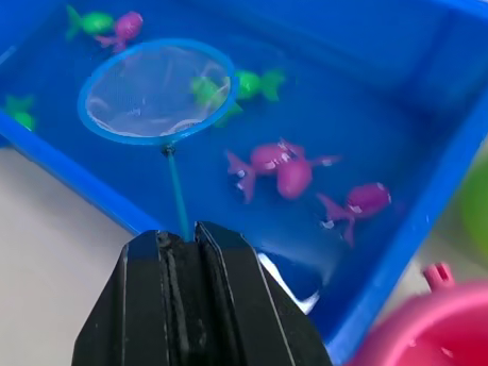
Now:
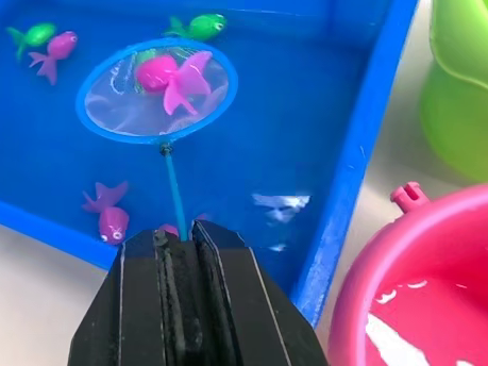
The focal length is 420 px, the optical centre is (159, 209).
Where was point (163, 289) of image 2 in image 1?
on the gripper
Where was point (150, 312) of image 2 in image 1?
on the gripper
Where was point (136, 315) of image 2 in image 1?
on the gripper
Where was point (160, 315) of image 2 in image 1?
on the gripper
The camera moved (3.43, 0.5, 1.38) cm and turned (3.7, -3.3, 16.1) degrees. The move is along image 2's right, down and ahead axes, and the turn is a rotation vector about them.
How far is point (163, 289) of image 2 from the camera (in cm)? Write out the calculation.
Match in image 1: it moves with the camera, so can't triangulate
Depth by eye ≈ 6.7 cm
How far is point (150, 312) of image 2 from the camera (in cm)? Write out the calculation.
Match in image 1: it moves with the camera, so can't triangulate
Depth by eye ≈ 6.2 cm
